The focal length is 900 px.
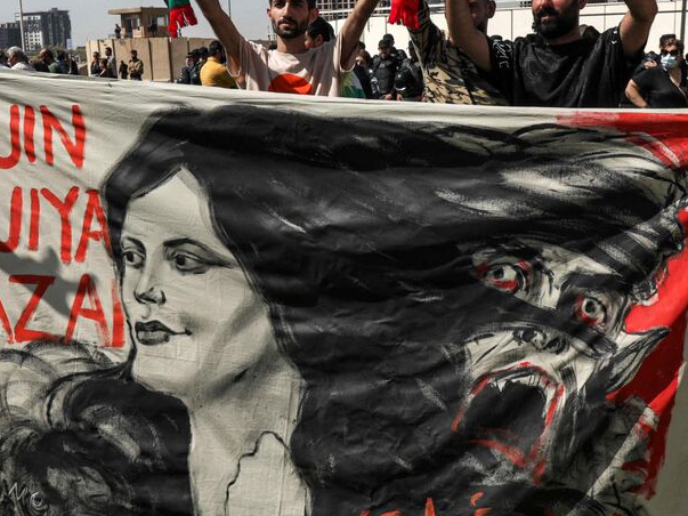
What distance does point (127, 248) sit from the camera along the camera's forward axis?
104 inches

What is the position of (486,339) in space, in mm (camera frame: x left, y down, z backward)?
(-392, 224, -2482)

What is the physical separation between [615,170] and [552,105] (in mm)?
727

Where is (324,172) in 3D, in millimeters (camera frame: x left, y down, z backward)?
(55, -240, -2541)

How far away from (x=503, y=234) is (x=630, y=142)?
1.37 feet

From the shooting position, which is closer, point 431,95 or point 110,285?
point 110,285

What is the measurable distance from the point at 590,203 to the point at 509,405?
592 millimetres

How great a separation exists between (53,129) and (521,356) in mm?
1520

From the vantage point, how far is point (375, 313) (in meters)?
2.53

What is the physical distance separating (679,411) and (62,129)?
1.93m

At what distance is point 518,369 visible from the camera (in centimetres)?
247

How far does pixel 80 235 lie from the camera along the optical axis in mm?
2669

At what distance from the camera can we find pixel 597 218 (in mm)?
2434

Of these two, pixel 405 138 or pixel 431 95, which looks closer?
pixel 405 138

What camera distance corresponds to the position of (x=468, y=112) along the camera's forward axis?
2467 mm

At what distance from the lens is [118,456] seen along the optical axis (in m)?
2.70

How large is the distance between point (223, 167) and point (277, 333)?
1.65 ft

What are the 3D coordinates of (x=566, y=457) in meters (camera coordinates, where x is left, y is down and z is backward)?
(-0.61, 0.54, -2.46)

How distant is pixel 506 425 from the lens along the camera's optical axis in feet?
8.16

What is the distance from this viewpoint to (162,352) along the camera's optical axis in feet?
8.67

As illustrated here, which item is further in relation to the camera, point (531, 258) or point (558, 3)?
point (558, 3)
